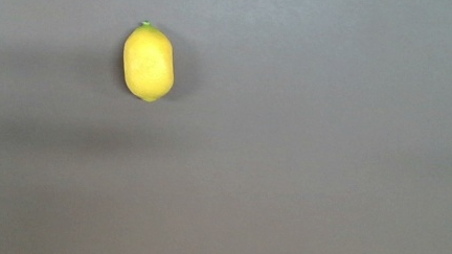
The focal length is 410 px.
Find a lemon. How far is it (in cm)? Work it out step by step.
Location: (149, 63)
Opposite edges: (148, 22), (148, 101)
Size in pixels = 101 - 22 = 79 px
Physical size ≈ 9.2 cm
Distance = focal length * physical size / size in pixels = 410 * 9.2 / 79 = 47.7 cm
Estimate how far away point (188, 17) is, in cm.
49.4
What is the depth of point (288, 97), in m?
0.520
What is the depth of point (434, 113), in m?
0.527
